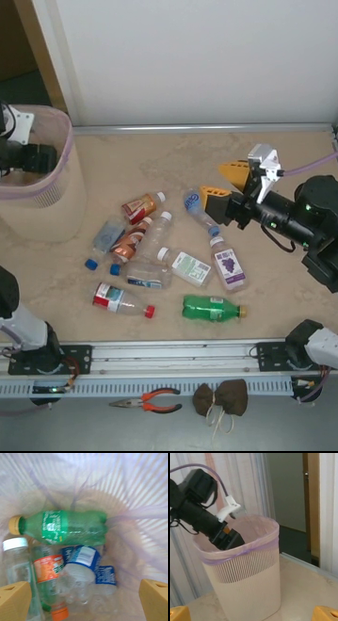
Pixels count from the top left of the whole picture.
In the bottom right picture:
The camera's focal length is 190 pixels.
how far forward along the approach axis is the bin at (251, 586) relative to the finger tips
359 mm
